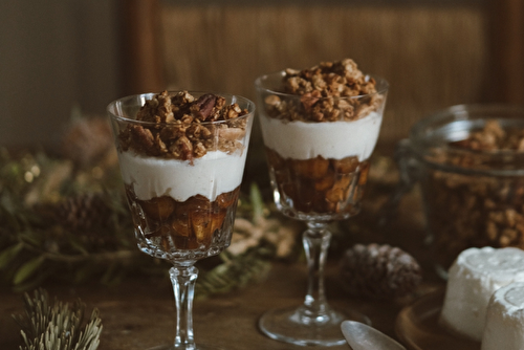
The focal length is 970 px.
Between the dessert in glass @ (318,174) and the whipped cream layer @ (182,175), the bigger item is the dessert in glass.
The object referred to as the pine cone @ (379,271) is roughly 5.2 centimeters long.
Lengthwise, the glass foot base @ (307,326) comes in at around 6.9 centimeters.
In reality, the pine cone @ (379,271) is 3.4 centimeters wide.
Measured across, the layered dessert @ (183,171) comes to 8.8 centimeters.
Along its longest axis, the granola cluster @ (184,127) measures 6.6 centimeters.
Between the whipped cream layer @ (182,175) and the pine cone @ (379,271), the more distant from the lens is the pine cone.
